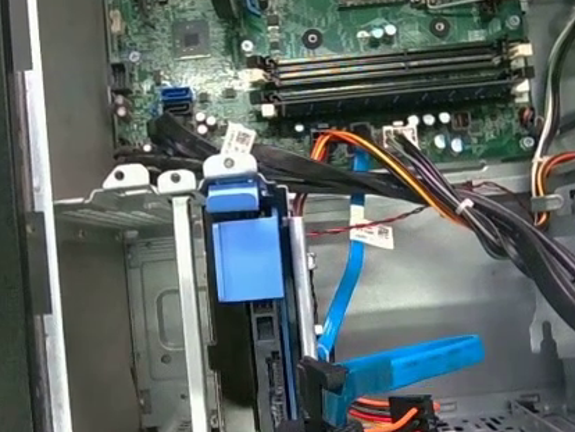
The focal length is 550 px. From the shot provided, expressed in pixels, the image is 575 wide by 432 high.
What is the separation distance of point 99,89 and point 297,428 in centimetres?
21.7

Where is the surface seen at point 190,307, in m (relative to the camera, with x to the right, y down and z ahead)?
(-0.032, 0.030, 0.179)

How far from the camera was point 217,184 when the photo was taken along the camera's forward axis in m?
0.18

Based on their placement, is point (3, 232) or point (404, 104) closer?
point (3, 232)

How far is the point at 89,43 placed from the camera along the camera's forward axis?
284mm

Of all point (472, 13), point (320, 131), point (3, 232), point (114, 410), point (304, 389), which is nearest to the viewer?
point (304, 389)

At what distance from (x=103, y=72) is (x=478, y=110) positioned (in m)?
0.21

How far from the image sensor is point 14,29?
171mm

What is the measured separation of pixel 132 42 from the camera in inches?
12.82

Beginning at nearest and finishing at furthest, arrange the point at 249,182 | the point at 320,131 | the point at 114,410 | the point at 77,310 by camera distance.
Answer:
the point at 249,182, the point at 77,310, the point at 114,410, the point at 320,131

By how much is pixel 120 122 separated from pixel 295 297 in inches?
7.23

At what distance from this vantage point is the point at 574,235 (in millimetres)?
269

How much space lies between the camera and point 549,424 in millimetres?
267

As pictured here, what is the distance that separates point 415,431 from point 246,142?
0.14 meters

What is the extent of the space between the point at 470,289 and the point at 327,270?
8.8 centimetres

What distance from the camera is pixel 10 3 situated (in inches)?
6.75

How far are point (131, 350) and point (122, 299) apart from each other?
0.03 metres

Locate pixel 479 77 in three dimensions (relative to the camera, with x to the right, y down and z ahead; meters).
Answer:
(0.108, -0.078, 0.313)

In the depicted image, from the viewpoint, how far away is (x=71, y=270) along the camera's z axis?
0.762 ft

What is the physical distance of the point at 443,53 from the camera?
31.9cm

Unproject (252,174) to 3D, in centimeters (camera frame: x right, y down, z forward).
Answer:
(-1.1, -1.3, 17.9)

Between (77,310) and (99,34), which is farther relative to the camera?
(99,34)
